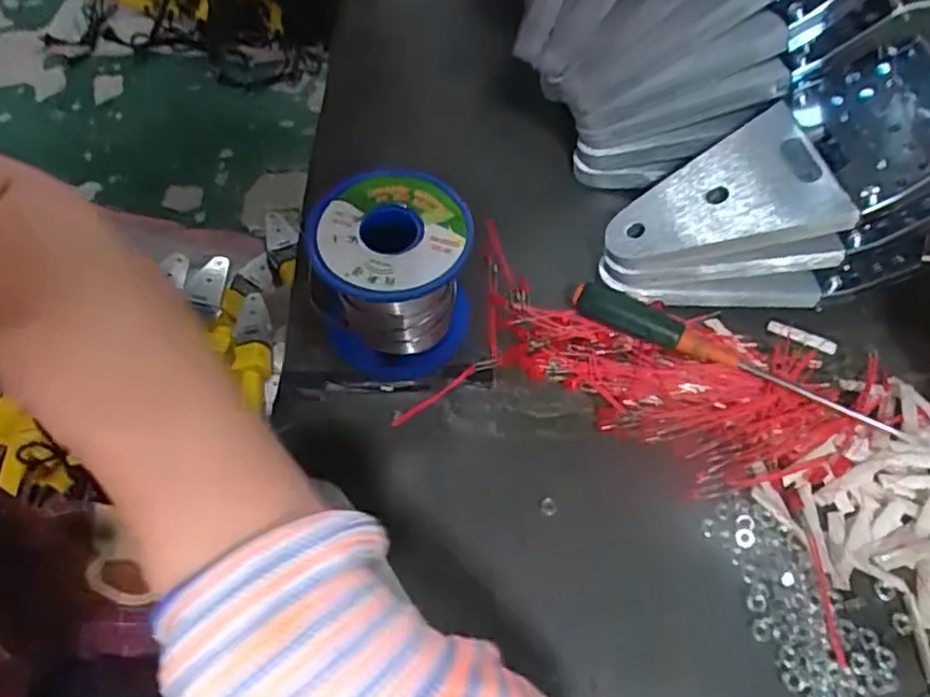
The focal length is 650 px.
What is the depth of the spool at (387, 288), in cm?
28.4
